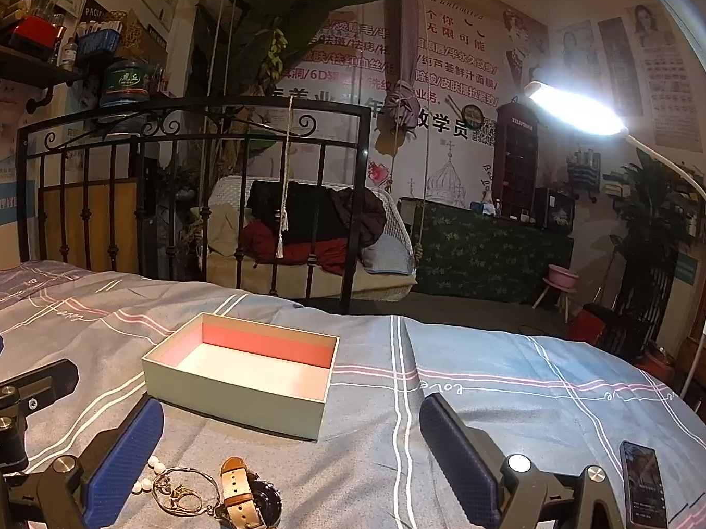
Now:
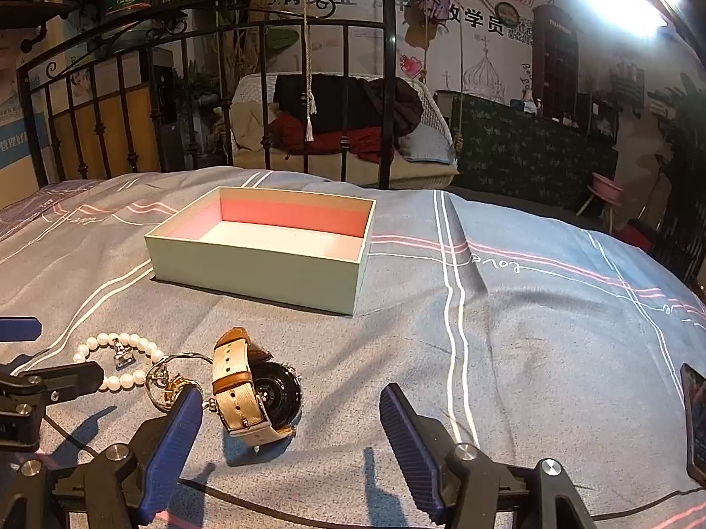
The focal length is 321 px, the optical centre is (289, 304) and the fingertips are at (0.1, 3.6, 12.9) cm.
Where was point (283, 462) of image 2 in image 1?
out of view
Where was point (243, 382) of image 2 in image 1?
[248, 500]
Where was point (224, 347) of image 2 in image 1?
[229, 473]
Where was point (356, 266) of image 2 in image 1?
[321, 404]
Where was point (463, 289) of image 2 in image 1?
[411, 413]
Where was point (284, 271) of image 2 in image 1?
[261, 404]
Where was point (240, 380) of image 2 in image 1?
[246, 498]
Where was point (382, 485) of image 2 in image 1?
out of view
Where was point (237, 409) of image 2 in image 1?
[243, 517]
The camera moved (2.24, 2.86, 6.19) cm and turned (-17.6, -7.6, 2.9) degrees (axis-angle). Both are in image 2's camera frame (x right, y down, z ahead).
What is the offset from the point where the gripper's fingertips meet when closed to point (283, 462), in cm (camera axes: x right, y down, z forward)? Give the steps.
Match in image 1: out of view, so can't triangulate
Estimated depth ≈ 14.0 cm
Right of the camera ≈ -0.3 cm
Down from the camera ≈ 7.5 cm
From the fingertips = (right, down, depth) - fingertips = (-0.3, 7.5, 14.0) - (0.1, 3.6, 12.9) = (-0.4, 3.9, 1.1) cm
If I closed now, would that point be between the fingertips? no
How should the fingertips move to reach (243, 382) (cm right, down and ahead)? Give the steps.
Match in image 1: (248, 500)
Lens distortion: too large to triangulate
Estimated depth ≈ 12.6 cm
Right of the camera = (x - centre x) · depth / focal length = (243 - 289) · 12.6 / 321 = -1.8 cm
Down from the camera = (y - centre y) · depth / focal length = (382 - 304) · 12.6 / 321 = 3.1 cm
From the fingertips = (right, down, depth) - fingertips = (-1.8, 3.1, 12.6) - (0.1, 3.6, 12.9) = (-1.9, -0.5, -0.3) cm
If I closed now, would that point be between the fingertips? yes
